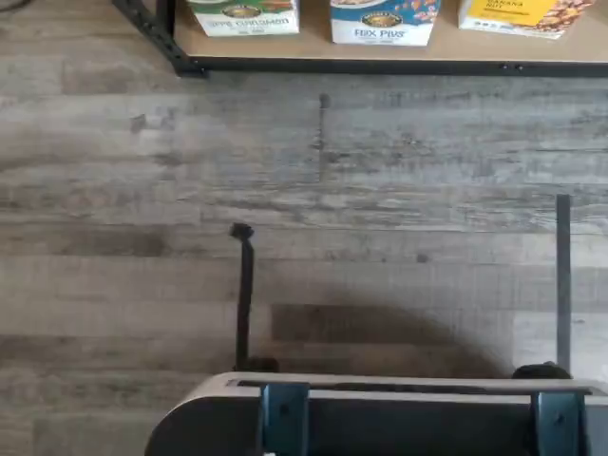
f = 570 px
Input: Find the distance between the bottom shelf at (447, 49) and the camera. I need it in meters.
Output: The bottom shelf at (447, 49) sits about 0.769m away.
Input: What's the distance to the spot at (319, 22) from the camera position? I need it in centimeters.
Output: Maybe 78.0cm.
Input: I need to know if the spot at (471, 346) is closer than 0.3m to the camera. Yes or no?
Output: No
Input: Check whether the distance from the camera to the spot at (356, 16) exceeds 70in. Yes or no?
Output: No
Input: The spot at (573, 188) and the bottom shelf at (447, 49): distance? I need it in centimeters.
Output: Just about 27.0cm.
